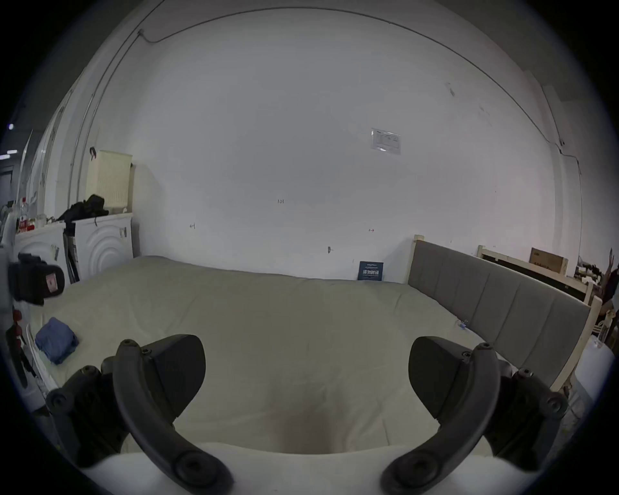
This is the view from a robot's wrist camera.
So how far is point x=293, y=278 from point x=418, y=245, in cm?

Around 84.8 cm

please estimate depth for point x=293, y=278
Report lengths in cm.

Around 110.3 cm

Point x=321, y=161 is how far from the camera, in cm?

Around 107.9 cm

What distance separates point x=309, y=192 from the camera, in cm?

Around 111.6 cm

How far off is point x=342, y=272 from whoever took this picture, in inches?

Around 48.0 in

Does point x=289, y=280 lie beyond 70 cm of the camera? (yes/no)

Yes

